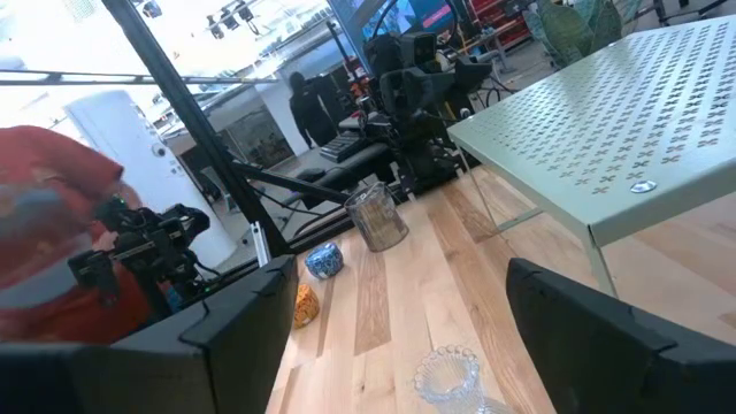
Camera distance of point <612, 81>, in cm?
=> approx. 32.0 centimetres
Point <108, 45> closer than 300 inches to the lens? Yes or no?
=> yes
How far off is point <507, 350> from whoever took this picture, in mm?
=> approx. 322 millimetres
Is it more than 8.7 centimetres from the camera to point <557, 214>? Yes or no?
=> yes
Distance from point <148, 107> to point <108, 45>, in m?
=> approx. 0.706 metres
